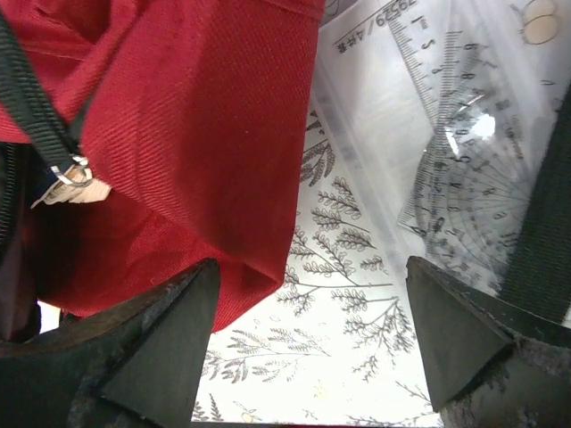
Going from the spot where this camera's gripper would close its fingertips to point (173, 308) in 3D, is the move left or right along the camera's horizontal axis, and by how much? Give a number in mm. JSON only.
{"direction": "left", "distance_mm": 40}

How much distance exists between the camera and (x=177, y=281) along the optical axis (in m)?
0.118

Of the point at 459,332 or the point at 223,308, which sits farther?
the point at 223,308

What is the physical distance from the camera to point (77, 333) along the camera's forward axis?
0.080 m

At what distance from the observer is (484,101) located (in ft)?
0.452

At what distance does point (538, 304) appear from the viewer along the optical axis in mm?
141

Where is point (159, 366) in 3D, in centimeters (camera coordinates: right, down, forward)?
(-3.0, 3.7, 9.5)

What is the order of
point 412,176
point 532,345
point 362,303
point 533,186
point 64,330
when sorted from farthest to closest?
point 362,303
point 412,176
point 533,186
point 64,330
point 532,345

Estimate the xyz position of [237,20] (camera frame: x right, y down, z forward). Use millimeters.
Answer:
(-13, -55, 110)

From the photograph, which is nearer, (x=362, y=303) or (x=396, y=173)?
(x=396, y=173)

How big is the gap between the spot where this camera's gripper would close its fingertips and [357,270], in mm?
43

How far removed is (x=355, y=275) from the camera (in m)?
0.185

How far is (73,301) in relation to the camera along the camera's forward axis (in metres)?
0.225

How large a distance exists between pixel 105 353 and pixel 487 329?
0.075 m

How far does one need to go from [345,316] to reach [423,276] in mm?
78

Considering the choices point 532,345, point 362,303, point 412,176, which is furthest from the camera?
point 362,303

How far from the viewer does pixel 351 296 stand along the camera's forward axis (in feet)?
0.617

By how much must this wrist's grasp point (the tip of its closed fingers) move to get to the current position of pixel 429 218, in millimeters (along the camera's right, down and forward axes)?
(51, -18, 11)

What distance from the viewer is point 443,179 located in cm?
15.2

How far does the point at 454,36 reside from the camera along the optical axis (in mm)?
138

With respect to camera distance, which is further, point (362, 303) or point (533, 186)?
point (362, 303)

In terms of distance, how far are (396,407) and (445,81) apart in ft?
0.513

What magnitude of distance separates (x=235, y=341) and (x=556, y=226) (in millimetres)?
181

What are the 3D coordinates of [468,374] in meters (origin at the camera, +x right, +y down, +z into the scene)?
(0.043, 0.037, 0.086)

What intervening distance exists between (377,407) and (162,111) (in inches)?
6.95

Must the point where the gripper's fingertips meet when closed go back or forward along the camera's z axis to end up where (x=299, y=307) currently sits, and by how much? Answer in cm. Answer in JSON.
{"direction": "forward", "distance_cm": 5.7}

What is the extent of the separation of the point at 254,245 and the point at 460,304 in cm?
7.4
